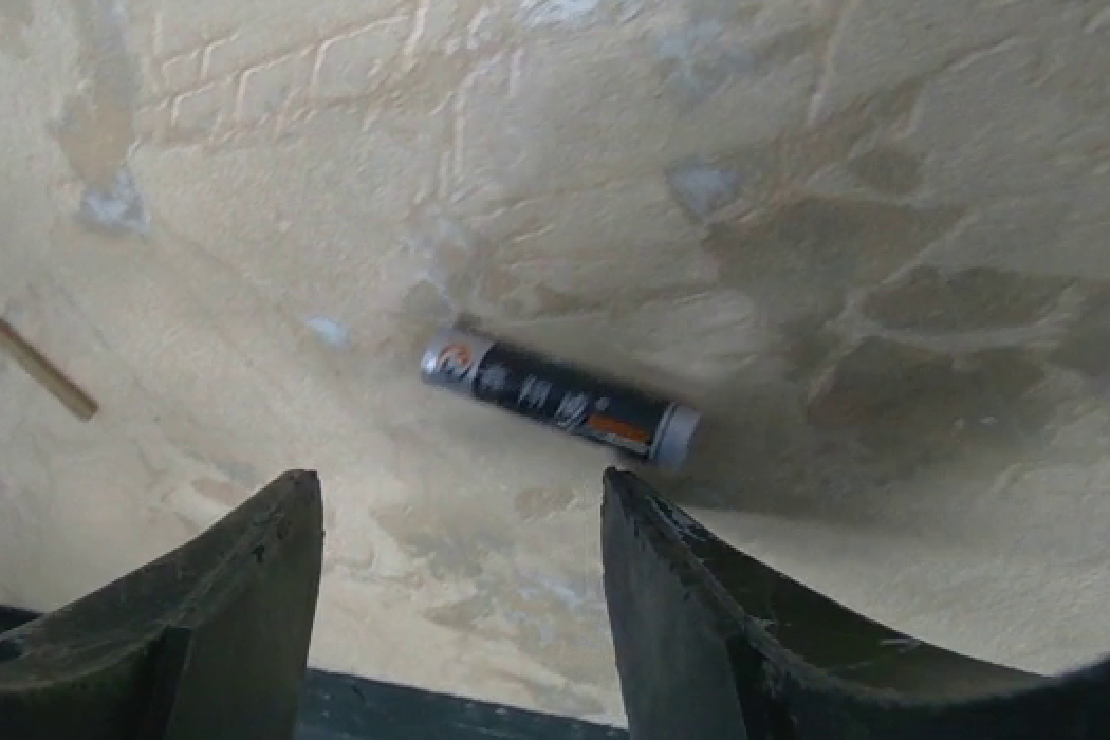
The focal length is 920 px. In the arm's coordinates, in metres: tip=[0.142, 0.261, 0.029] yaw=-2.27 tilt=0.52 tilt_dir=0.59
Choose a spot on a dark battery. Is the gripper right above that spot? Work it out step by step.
Dark battery: pixel (493, 371)
Spot straight below the gripper: (504, 434)
Error right in the image: about 0.000 m
Error up in the image: about 0.020 m
Image right, in the arm's axes = (cos(yaw), sin(yaw)) = (cos(-2.27), sin(-2.27)) = (-0.644, -0.765)
Image up, in the arm's axes = (-sin(yaw), cos(yaw)) = (0.765, -0.644)
Move = error right * image right + error up * image up = 0.000 * (-0.644, -0.765) + 0.020 * (0.765, -0.644) = (0.015, -0.013) m
Goal = tip + move = (0.142, 0.261) + (0.015, -0.013) = (0.157, 0.248) m
Distance to move = sqrt(0.015^2 + (-0.013)^2) = 0.01985 m
Lined up (within 0.02 m)? 0.01985 < 0.02, so yes
